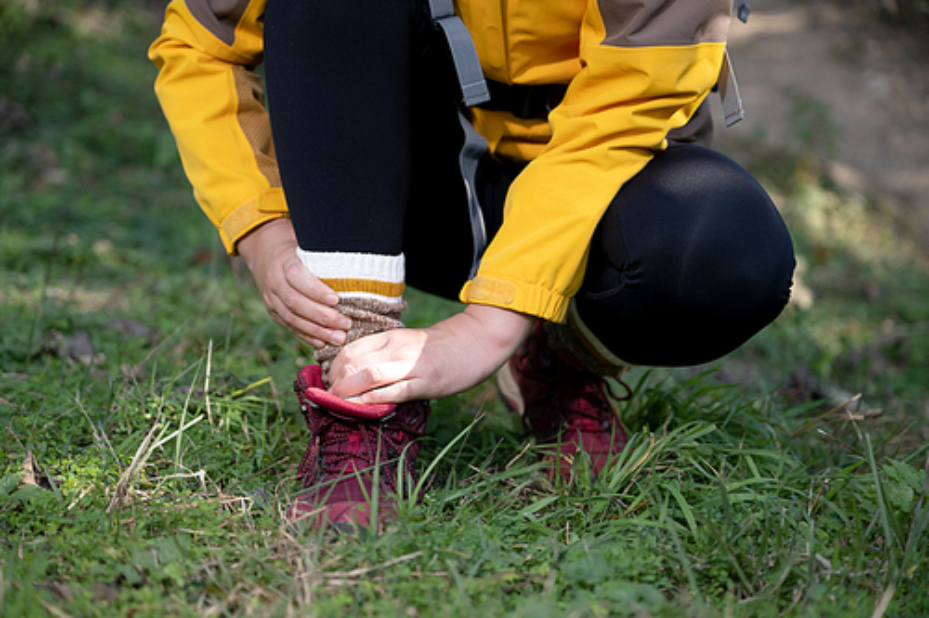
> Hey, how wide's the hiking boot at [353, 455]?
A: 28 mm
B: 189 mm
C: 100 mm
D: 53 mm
C: 100 mm
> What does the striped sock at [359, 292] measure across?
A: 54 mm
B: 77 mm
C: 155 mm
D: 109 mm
B: 77 mm
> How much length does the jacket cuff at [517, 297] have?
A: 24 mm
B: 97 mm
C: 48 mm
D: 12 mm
B: 97 mm
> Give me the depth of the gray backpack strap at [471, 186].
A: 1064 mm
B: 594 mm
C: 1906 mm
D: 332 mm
A: 1064 mm
